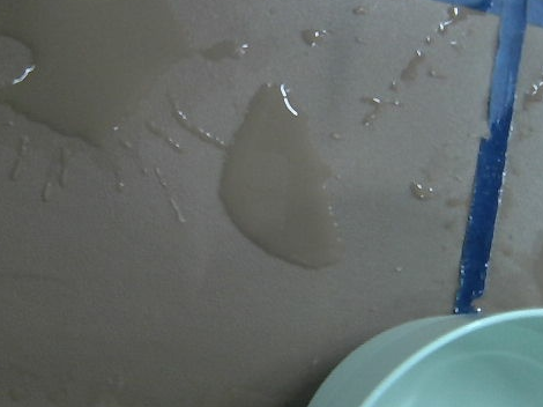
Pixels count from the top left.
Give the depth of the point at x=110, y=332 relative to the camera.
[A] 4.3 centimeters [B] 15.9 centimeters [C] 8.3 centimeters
B
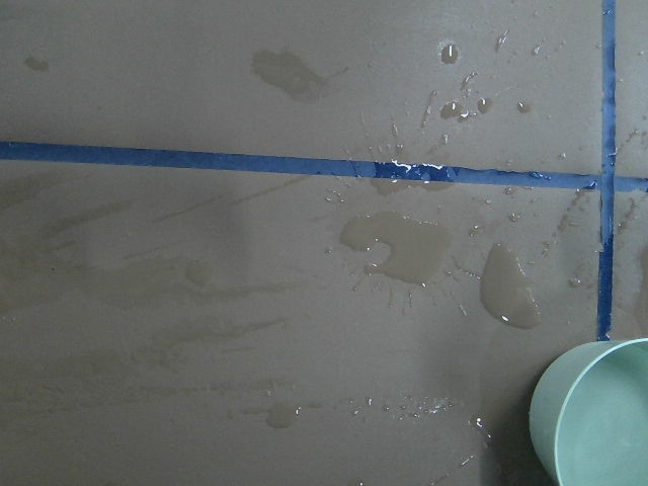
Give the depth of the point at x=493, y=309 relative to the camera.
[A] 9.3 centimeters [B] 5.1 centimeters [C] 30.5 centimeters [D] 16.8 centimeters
C
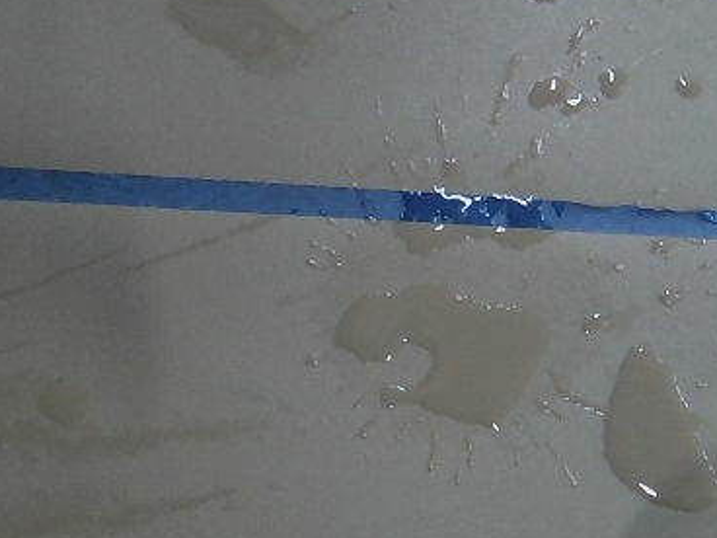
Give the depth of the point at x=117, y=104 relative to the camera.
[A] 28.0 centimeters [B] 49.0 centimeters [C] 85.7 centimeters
A
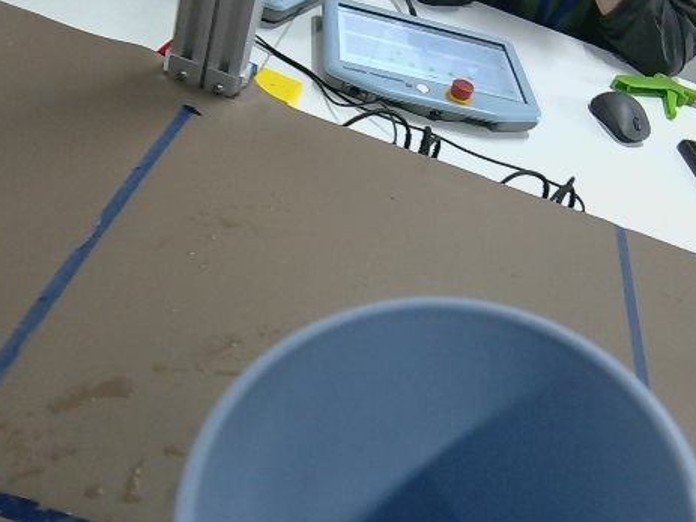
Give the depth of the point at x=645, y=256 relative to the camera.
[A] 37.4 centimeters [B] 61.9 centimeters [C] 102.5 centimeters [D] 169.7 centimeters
B
